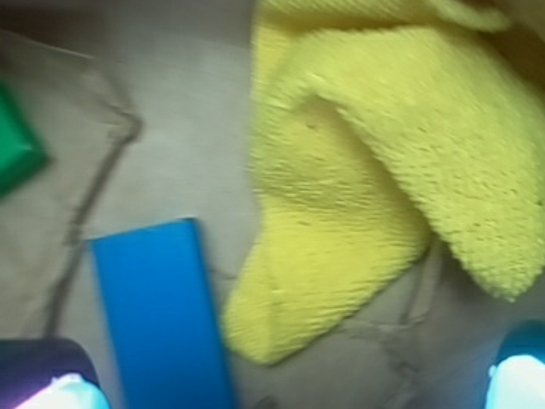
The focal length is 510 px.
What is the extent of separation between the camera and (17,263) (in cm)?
15.1

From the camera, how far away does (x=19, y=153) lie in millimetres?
141

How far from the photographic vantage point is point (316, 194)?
0.451 feet

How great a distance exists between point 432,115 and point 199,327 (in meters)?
0.082

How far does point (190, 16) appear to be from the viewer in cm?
15.3

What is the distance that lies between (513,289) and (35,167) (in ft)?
0.441

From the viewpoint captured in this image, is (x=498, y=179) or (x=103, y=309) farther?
(x=103, y=309)

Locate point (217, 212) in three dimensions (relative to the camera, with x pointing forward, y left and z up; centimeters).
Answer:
(15.4, 1.7, -0.3)

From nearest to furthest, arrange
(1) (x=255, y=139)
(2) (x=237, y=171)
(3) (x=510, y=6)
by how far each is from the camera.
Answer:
(3) (x=510, y=6) < (1) (x=255, y=139) < (2) (x=237, y=171)

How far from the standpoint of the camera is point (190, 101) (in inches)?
6.13

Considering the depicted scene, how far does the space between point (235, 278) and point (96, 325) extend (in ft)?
0.144

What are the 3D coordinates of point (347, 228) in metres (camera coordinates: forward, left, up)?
(0.145, -0.021, -0.007)

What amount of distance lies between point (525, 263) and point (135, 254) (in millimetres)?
98

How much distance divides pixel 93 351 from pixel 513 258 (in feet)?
0.387

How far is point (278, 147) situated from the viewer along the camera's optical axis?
0.412ft

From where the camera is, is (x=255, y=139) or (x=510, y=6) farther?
(x=255, y=139)

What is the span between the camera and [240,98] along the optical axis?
0.155 meters

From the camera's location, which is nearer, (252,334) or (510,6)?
(510,6)

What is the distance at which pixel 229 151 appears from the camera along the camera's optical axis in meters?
0.155

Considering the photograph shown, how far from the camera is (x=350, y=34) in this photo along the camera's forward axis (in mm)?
110

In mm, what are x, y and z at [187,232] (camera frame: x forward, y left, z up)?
(139, 24, -8)

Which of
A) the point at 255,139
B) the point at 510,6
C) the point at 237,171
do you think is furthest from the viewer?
the point at 237,171

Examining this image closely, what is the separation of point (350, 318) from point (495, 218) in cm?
5.8
